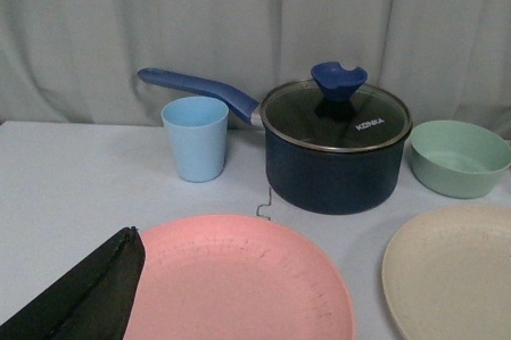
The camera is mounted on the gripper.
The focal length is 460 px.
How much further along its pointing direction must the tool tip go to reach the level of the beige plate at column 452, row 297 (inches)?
7.7 inches.
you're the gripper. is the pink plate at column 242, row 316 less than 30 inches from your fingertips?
Yes.
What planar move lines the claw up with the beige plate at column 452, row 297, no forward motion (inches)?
5.8 inches to the right and 9.9 inches down.
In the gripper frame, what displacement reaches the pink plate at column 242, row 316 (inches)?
1.5 inches to the left, 10.1 inches down and 7.1 inches forward.
